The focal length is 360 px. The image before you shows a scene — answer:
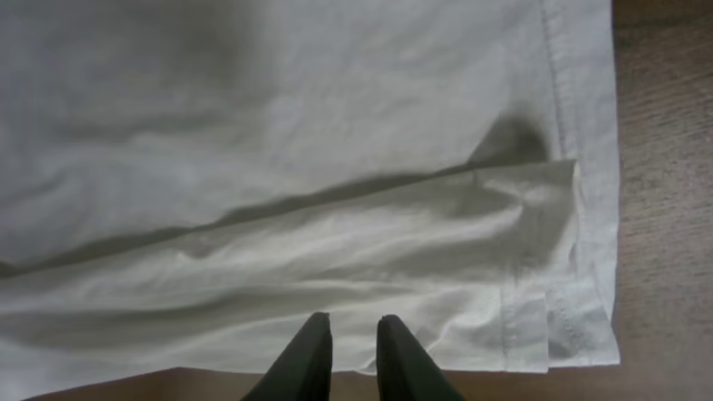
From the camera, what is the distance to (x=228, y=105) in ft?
0.550

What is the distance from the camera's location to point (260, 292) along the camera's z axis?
0.667 ft

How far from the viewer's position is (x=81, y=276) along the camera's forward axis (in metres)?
0.220

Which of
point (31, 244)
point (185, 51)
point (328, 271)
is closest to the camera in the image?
point (185, 51)

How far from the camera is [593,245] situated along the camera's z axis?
0.159 meters

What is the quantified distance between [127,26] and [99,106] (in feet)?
0.155

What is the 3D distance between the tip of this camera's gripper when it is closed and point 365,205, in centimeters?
8.3

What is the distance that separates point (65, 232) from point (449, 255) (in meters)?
0.240

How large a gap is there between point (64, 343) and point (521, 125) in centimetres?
30.6

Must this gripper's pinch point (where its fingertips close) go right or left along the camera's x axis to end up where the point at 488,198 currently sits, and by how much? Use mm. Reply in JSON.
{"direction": "right", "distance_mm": 58}

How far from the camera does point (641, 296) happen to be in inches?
6.87

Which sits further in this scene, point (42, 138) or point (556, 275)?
point (42, 138)

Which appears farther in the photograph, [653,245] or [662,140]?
[653,245]

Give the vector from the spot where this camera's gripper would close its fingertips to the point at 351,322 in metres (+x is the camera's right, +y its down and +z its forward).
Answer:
(-0.001, 0.032, 0.100)

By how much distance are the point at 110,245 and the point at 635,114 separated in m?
0.286

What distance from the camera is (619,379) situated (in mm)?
202

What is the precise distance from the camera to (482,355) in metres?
0.189

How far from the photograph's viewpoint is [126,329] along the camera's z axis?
8.87 inches

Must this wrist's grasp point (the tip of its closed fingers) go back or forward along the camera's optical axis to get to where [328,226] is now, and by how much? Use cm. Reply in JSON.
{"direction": "forward", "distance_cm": 8.1}

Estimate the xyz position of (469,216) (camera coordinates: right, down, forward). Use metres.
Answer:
(0.050, 0.008, 0.156)

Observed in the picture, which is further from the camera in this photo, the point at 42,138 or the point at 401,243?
the point at 42,138

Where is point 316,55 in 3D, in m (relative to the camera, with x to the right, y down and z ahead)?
(-0.015, -0.060, 0.149)

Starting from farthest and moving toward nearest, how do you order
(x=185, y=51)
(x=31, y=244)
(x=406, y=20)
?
(x=31, y=244) > (x=185, y=51) > (x=406, y=20)

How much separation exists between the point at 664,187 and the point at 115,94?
0.825 feet

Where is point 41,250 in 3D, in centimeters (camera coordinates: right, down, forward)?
(-20.7, 3.4, 23.8)

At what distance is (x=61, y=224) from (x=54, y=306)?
5.3cm

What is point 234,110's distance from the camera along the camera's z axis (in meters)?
0.168
